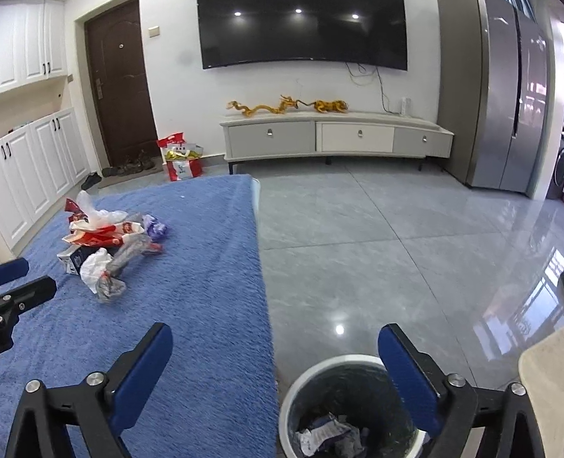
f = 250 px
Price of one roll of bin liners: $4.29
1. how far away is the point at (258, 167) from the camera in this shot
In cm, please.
190.7 cm
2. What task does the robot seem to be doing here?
It seems to be clearing rubbish off the blue-covered surface into a bin.
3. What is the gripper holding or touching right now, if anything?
Nothing, as far as can be seen.
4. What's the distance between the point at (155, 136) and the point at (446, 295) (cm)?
278.9 cm
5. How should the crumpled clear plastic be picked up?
Pinch it firmly and lift slowly.
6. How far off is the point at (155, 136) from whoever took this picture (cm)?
235.0 cm
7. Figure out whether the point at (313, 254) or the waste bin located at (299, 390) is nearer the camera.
the waste bin located at (299, 390)
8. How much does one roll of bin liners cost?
$4.29
